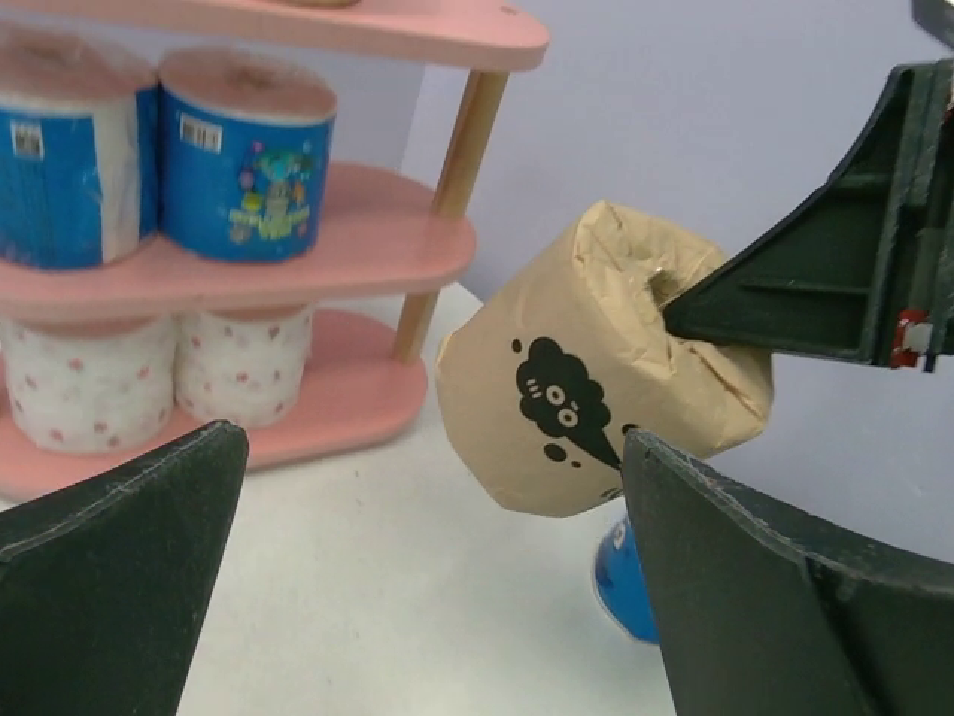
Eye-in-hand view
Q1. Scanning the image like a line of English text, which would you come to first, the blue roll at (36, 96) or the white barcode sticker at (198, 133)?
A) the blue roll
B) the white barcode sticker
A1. A

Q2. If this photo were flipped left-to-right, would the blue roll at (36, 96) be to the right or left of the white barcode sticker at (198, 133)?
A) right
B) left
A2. A

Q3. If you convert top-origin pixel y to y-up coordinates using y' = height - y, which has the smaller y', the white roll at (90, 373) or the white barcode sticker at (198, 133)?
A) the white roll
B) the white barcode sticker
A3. A

